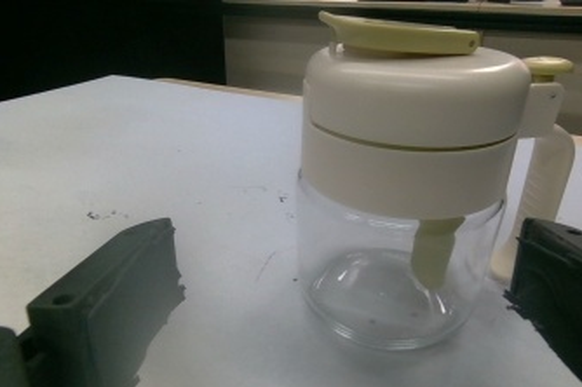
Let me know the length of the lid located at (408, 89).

about 0.070 m

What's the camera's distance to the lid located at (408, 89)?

about 0.109 m

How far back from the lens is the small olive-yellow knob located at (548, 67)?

about 0.137 m

